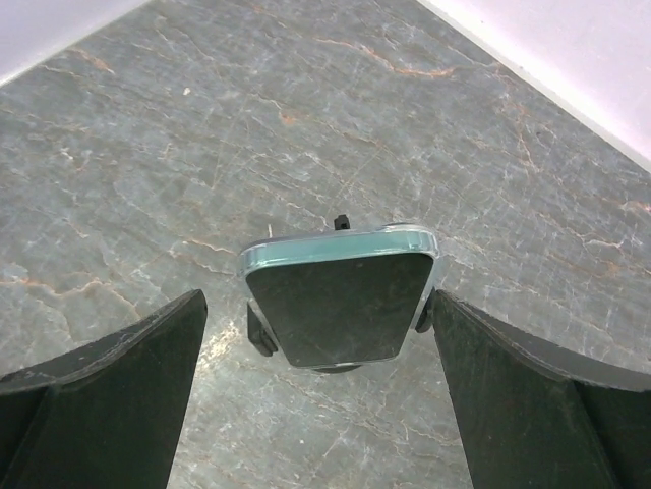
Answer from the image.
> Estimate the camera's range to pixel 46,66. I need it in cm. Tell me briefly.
Looking through the camera, pixel 46,66 is about 47.3 centimeters away.
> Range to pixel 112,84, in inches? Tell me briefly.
Measured from the camera, pixel 112,84 is 18.4 inches away.
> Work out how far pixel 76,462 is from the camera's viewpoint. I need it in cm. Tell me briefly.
The distance between the lens and pixel 76,462 is 7.2 centimeters.
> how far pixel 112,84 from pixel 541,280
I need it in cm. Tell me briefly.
Pixel 112,84 and pixel 541,280 sit about 53.1 centimeters from each other.
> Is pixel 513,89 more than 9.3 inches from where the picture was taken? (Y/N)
Y
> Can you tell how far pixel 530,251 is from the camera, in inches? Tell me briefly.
From the viewpoint of this photo, pixel 530,251 is 16.4 inches away.
